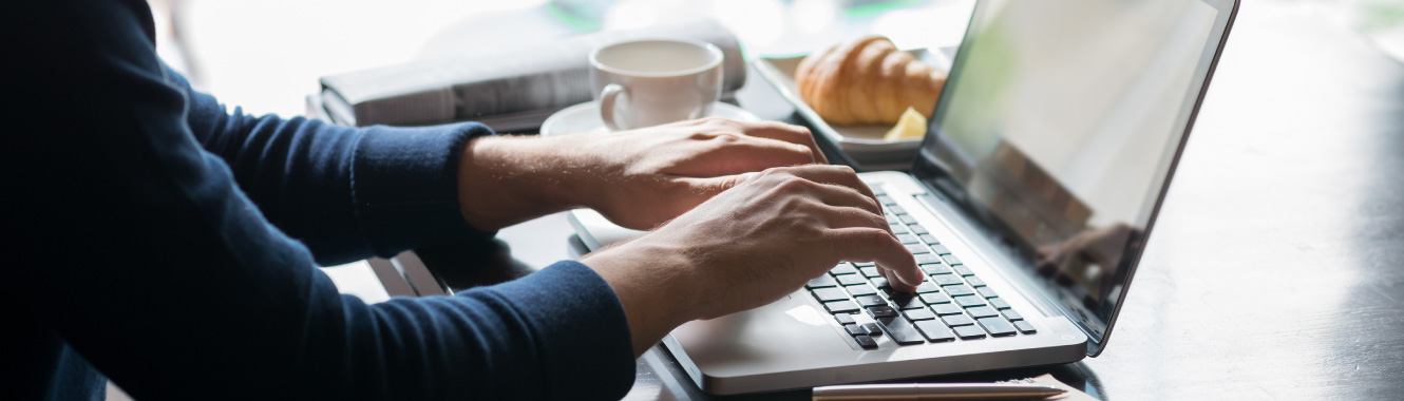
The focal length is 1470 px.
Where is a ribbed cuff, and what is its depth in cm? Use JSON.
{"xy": [412, 186], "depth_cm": 93.0}
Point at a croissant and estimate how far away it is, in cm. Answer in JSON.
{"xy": [868, 81], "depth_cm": 111.9}
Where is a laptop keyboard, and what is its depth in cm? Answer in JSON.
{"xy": [924, 306], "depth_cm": 82.5}
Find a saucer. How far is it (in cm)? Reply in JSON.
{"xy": [594, 123], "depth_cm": 108.9}
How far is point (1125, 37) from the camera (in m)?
0.90
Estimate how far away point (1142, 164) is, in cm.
86.2
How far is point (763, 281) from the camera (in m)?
0.79
